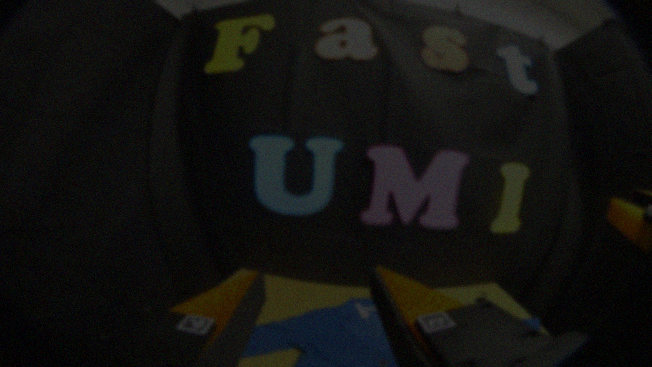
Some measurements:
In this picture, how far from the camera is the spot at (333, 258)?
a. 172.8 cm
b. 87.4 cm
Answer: b.
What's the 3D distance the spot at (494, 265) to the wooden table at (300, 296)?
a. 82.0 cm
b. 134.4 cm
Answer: a.
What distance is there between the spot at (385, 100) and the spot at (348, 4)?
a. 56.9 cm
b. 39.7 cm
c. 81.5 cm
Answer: a.
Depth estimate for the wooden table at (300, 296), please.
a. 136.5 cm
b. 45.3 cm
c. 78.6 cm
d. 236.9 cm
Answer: c.
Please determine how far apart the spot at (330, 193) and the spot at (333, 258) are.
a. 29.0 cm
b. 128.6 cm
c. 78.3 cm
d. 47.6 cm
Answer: a.
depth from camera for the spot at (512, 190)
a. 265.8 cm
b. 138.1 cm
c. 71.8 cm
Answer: c.
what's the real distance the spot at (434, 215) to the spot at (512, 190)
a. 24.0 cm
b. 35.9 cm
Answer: b.
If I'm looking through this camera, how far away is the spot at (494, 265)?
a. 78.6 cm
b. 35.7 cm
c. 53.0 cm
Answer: a.
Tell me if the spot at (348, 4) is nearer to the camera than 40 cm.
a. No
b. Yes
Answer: a.
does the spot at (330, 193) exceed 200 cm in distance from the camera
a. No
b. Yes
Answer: a.
